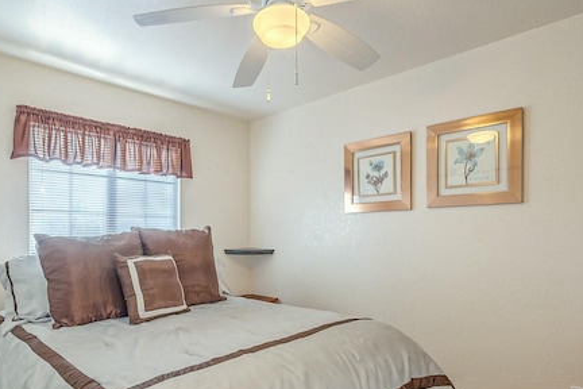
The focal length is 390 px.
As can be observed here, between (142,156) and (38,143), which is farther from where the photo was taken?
(142,156)

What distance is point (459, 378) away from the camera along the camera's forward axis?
2.62 metres

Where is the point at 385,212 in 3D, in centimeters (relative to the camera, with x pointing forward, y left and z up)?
(306, -70, -15)

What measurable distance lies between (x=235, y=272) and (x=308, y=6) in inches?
106

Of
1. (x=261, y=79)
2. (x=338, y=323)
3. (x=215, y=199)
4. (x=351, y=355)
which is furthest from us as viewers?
(x=215, y=199)

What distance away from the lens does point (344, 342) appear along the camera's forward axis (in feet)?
5.56

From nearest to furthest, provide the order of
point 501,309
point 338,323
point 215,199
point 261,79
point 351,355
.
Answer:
point 351,355 < point 338,323 < point 501,309 < point 261,79 < point 215,199

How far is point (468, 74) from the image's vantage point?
2.74m

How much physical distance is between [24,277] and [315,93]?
2536 mm

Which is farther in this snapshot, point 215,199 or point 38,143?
point 215,199

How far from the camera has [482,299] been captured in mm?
2558

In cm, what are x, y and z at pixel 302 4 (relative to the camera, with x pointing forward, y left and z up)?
(180, -4, 81)

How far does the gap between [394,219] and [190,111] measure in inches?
81.5

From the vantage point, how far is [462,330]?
8.59 feet

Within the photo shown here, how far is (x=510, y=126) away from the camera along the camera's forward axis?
99.7 inches

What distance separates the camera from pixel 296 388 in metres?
1.32

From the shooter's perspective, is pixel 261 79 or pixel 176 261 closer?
pixel 176 261

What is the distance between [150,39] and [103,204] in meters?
1.31

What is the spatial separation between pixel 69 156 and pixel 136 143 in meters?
0.55

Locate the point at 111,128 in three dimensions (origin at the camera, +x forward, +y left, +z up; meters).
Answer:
(3.01, 1.40, 0.50)

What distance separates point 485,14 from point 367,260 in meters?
1.74

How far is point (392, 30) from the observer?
2.44m

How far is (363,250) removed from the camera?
314cm
